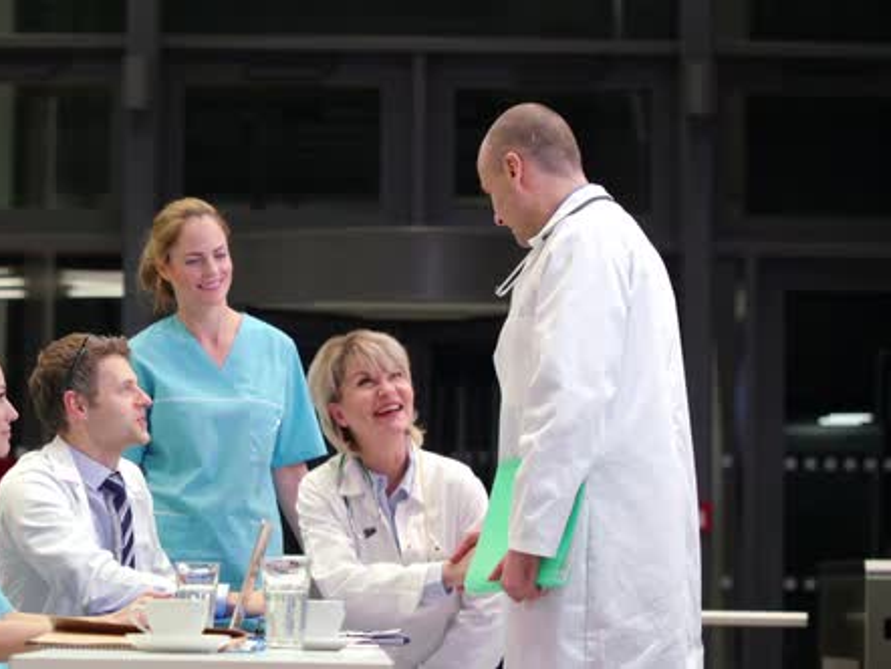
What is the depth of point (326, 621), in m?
4.83
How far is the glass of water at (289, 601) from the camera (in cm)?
487.4
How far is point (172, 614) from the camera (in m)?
4.57
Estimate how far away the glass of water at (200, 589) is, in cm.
482.9
